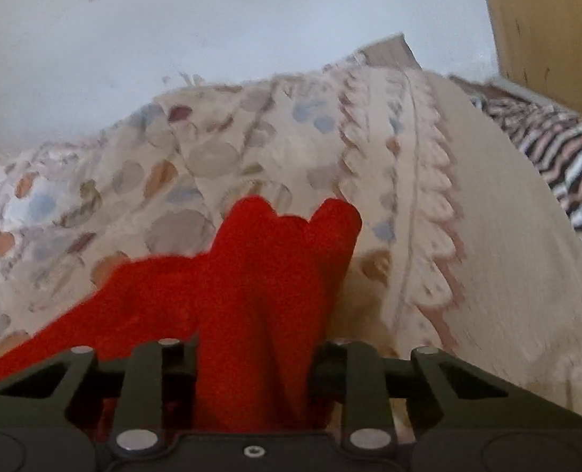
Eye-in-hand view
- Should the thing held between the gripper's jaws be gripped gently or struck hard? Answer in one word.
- Gently
- Quick one: depth of the bedspread seen at (64,208) in cm? Reply in plain English.
- From the viewpoint of this photo, the bedspread seen at (64,208) is 56.6 centimeters away.
- Guess how far pixel (554,210) is from the lens. In cm, please. Reply in plain English.
- Measured from the camera, pixel (554,210) is 32.3 centimeters away.
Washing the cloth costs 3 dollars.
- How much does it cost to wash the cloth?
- 3 dollars
- What's the distance from my viewpoint to pixel (209,181) in cm? Reply in plain English.
- From the lens, pixel (209,181) is about 48.3 centimeters away.
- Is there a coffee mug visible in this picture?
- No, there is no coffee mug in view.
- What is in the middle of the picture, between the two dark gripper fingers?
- It is a piece of bright red fabric, bunched up between the fingers.
